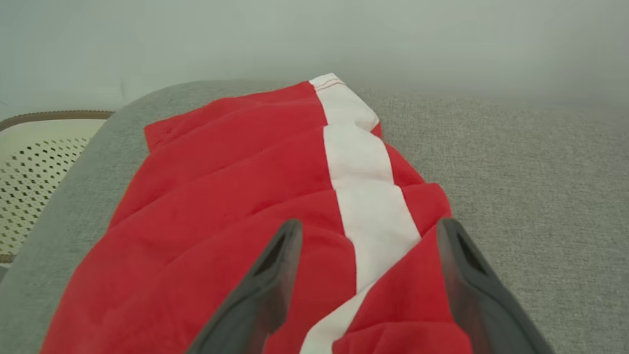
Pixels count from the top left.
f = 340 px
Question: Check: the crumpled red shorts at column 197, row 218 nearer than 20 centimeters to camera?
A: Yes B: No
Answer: A

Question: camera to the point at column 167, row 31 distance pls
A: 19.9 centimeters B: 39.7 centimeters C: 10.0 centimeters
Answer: B

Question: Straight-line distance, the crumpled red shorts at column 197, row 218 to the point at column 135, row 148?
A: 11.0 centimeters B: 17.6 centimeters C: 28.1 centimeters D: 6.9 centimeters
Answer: A

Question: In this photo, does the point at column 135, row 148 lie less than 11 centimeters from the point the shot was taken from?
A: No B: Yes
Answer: A

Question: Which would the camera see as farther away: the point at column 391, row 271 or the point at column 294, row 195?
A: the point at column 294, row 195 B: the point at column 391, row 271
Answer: A

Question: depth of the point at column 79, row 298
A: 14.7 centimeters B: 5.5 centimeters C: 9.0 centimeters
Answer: A

